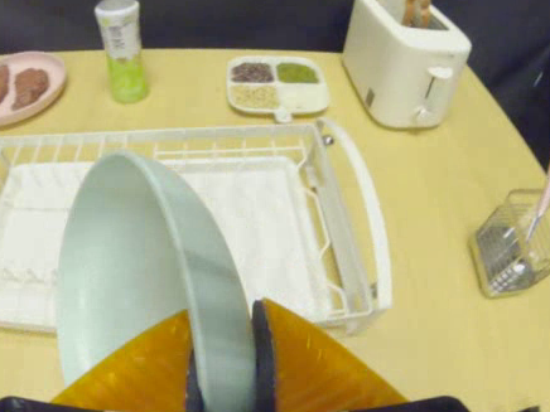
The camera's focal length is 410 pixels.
Could you estimate how far the point at x=473, y=223 is from the camera?
=> About 0.50 m from the camera.
How much distance separates the camera from the point at x=353, y=330?
=> Approximately 0.39 m.
farther from camera: the point at x=116, y=28 than the point at x=338, y=408?
=> Yes
In this image, which is closer: the point at x=329, y=171 or the point at x=82, y=47?
=> It's the point at x=329, y=171.
